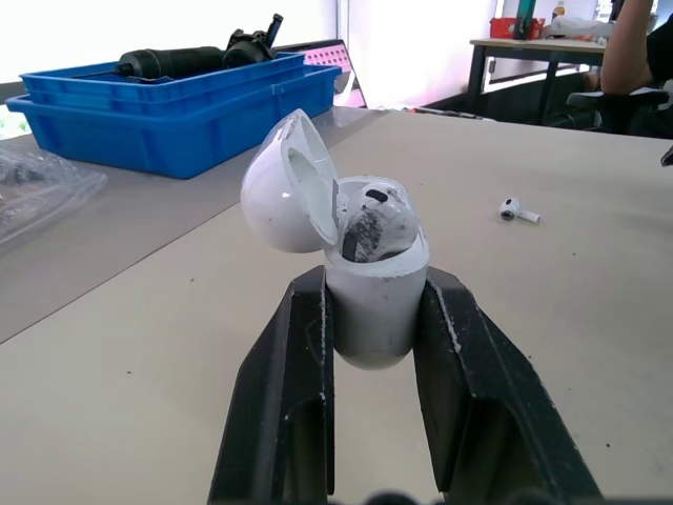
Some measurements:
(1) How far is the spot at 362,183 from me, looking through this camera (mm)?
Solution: About 94 millimeters.
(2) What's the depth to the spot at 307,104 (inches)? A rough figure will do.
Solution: About 23 inches.
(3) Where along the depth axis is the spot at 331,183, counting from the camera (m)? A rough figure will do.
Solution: About 0.08 meters.
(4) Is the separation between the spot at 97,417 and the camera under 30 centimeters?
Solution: Yes.
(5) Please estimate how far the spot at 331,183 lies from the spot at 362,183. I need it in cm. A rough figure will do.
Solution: About 1 centimeter.
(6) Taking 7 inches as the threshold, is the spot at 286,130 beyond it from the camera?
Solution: No.
